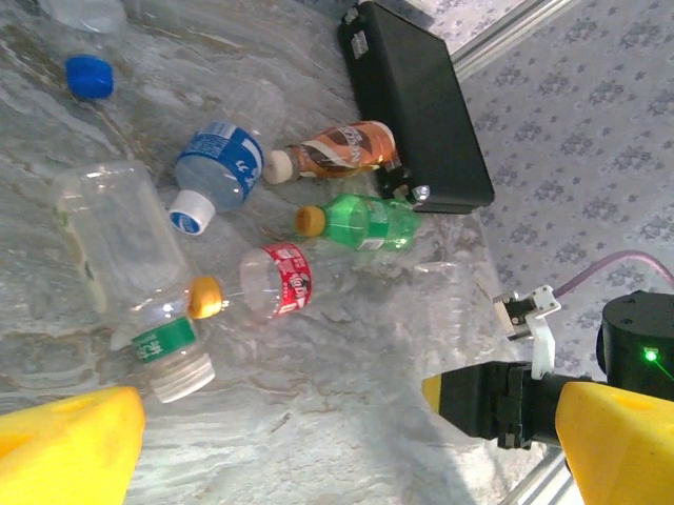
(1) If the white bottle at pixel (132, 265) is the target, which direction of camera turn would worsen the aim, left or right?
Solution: Right
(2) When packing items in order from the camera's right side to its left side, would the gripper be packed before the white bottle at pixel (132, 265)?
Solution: Yes
